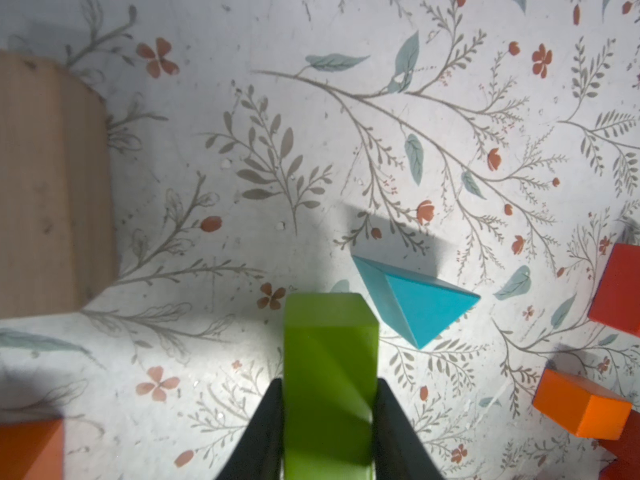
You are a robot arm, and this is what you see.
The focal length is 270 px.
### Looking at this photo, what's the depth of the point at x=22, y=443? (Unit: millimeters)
90 millimeters

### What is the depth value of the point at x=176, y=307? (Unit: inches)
4.2 inches

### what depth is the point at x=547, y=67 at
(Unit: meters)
0.151 meters

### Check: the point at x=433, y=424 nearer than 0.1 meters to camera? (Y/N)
N

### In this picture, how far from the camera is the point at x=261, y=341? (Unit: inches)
4.7 inches

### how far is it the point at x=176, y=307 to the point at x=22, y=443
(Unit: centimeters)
5.8 centimeters

